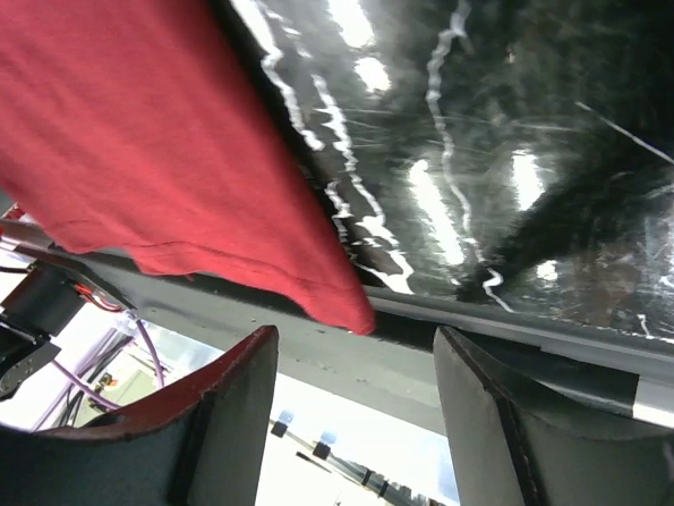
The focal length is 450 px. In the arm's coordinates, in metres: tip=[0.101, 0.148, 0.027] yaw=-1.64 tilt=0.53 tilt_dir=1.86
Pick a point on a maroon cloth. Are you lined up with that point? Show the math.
Maroon cloth: at (137, 142)
Where the gripper would land: (383, 286)
Error right in the picture ≈ -0.086 m
Error up in the picture ≈ 0.038 m
Picture right, in the arm's axes = (cos(yaw), sin(yaw)) = (cos(-1.64), sin(-1.64)) = (-0.069, -0.998)
Picture up, in the arm's axes = (-sin(yaw), cos(yaw)) = (0.998, -0.069)
Move = error right * picture right + error up * picture up = -0.086 * (-0.069, -0.998) + 0.038 * (0.998, -0.069) = (0.044, 0.083) m
Goal = tip + move = (0.101, 0.148) + (0.044, 0.083) = (0.145, 0.231) m
Distance to move = sqrt(0.044^2 + 0.083^2) = 0.094 m
Lined up (within 0.02 m)? 0.094 >= 0.02, so no
